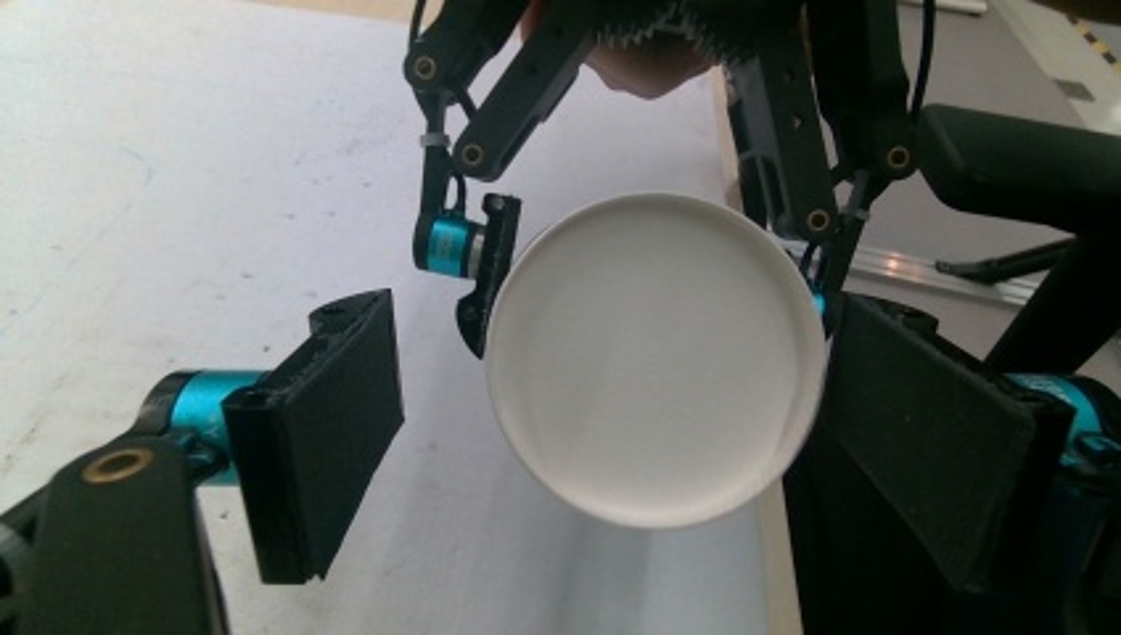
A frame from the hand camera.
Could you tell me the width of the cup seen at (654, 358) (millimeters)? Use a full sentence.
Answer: The cup seen at (654, 358) is approximately 55 mm in width.
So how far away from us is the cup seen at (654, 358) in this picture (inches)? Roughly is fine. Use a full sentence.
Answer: The estimated depth of the cup seen at (654, 358) from the camera is 4 in.
